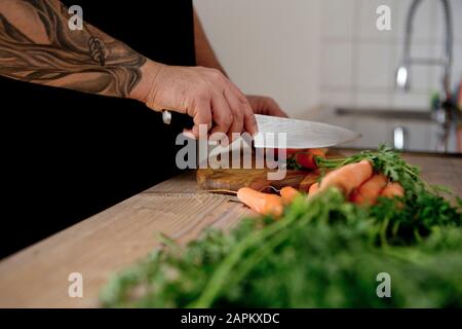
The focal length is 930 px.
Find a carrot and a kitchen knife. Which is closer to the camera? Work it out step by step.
Carrot: pixel (347, 177), depth: about 125.6 cm
Kitchen knife: pixel (294, 132), depth: about 150.8 cm
Comparison: 125.6 < 150.8
Closer: carrot
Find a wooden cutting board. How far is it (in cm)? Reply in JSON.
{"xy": [256, 178], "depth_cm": 143.5}
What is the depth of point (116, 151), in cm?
154.3
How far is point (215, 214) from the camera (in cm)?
130.6
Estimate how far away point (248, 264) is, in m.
0.966
